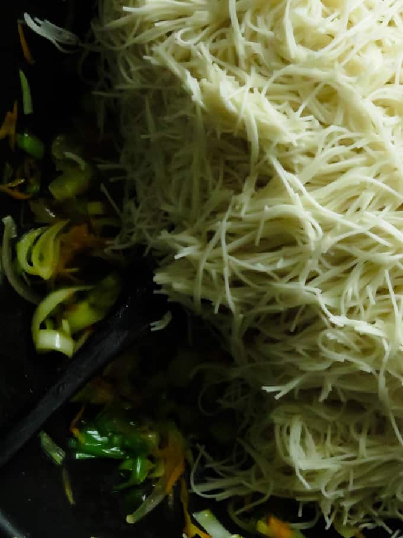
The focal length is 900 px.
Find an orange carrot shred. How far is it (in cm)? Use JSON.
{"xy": [25, 46], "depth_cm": 35.9}
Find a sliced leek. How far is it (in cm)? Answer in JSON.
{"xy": [40, 250], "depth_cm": 36.7}
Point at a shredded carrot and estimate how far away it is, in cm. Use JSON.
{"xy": [172, 458], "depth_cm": 37.5}
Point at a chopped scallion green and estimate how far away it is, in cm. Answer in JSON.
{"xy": [26, 94], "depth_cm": 36.4}
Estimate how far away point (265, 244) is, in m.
0.33
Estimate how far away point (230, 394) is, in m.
0.37
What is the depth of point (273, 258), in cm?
32.3
